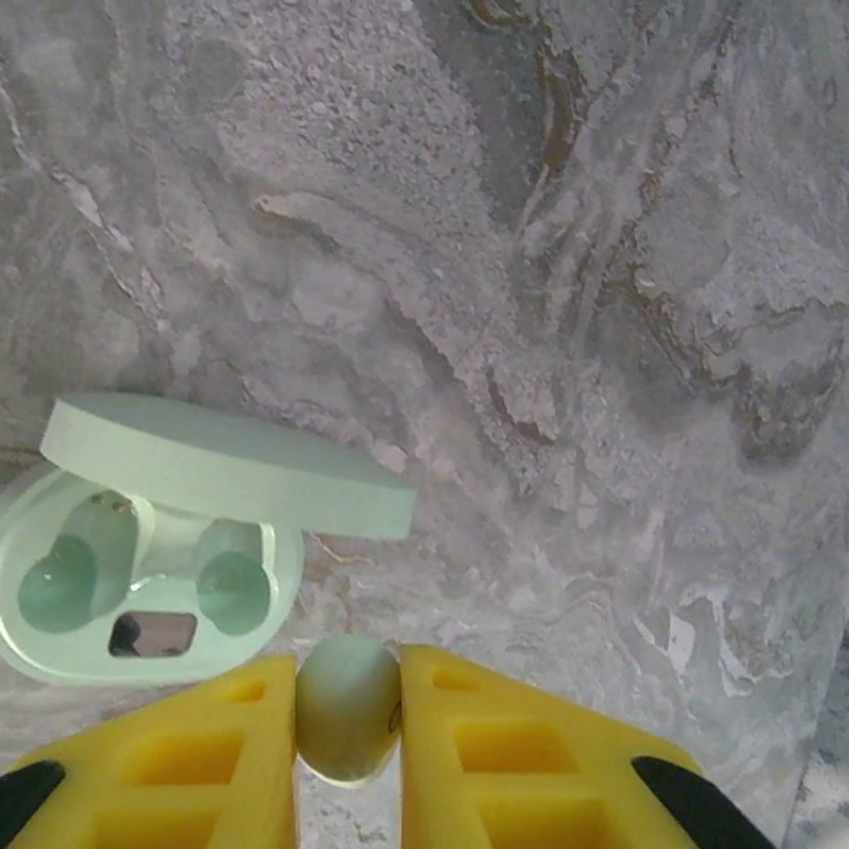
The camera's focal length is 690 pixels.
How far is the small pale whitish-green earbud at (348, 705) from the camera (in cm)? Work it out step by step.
True span ≈ 1.9 cm
Edge pixels: (348, 635), (348, 787)
Span in pixels = 787 − 635 = 152 px
Depth = focal length × true span / span in pixels = 690 × 1.9 / 152 = 8.6 cm
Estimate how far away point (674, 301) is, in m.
0.24
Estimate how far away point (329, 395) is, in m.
0.16
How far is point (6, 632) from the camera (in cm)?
10.5
